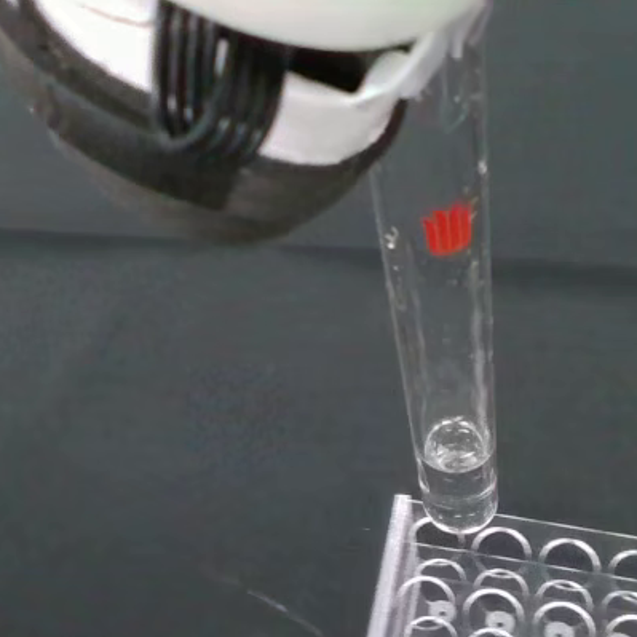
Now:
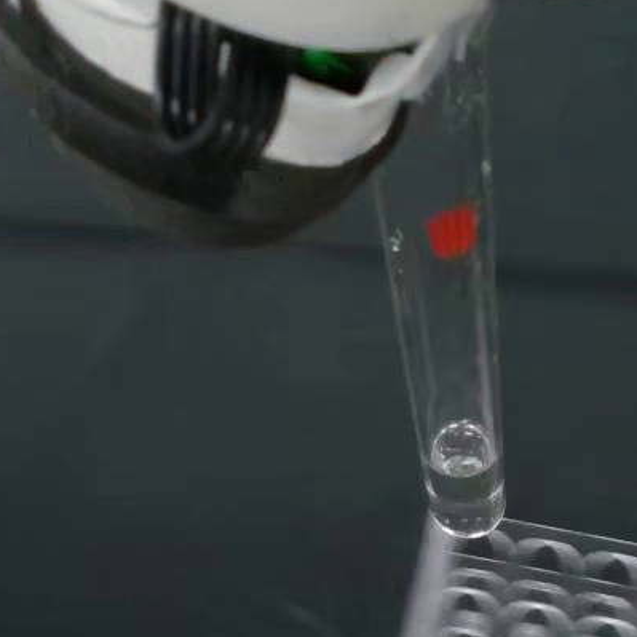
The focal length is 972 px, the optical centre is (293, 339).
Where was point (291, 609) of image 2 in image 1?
[263, 601]
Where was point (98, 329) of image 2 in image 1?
[73, 332]
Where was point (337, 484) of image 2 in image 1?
[308, 479]
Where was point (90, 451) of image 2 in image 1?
[65, 451]
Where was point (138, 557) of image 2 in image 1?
[113, 555]
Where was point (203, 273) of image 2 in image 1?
[176, 275]
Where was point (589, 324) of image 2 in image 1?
[553, 319]
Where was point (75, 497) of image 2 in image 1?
[51, 497]
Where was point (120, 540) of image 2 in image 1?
[95, 538]
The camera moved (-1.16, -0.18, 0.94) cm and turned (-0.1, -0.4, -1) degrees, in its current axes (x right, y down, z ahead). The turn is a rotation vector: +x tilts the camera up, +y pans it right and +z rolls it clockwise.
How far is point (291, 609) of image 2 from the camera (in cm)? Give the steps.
In image 1: (263, 601)
Lens distortion: small
Without the rotation = (263, 601) rotated by (0.1, 0.4, 1) degrees = (265, 599)
Disparity in x = 265 − 291 = -26 px
Pixels from centre = 265 − 293 = -28 px
Depth = (focal length × move right − pixels from centre × move ahead) / disparity = (972 × (-1.16) − (-28) × 0.94) / (-26) = (-1127.52 − (-26.32)) / (-26) = -1101.2 / (-26) = 42.4 cm
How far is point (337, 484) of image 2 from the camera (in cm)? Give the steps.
In image 1: (308, 479)
Lens distortion: small
Without the rotation = (308, 479) rotated by (0.1, 0.4, 1) degrees = (312, 478)
Disparity in x = 312 − 337 = -25 px
Pixels from centre = 312 − 293 = 19 px
Depth = (focal length × move right − pixels from centre × move ahead) / disparity = (972 × (-1.16) − 19 × 0.94) / (-25) = (-1127.52 − 17.86) / (-25) = -1145.38 / (-25) = 45.8 cm
